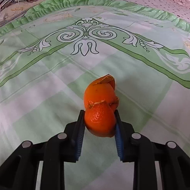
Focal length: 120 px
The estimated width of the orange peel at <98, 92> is 3.4 centimetres.
